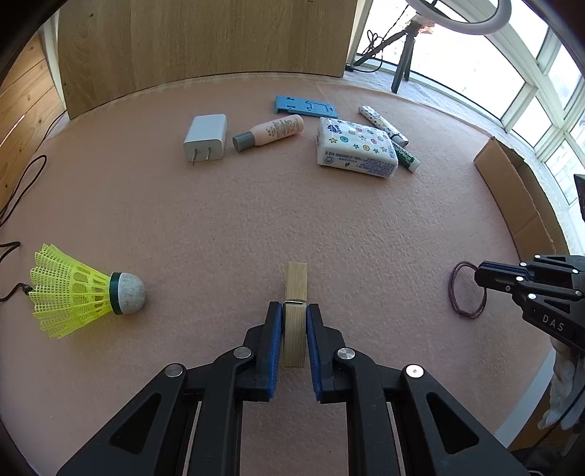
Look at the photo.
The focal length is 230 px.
3D distance between the small lotion bottle at pixel (270, 132) and the wooden clothespin at pixel (295, 289):
14.7 centimetres
lens-to-wooden clothespin at pixel (295, 289) distance:
12.1 centimetres
pixel (411, 290) camera depth:
15.4 centimetres
the tissue pack at pixel (356, 148) z-depth:
17.6 centimetres
the white charger at pixel (205, 137) observed depth:
16.4 centimetres
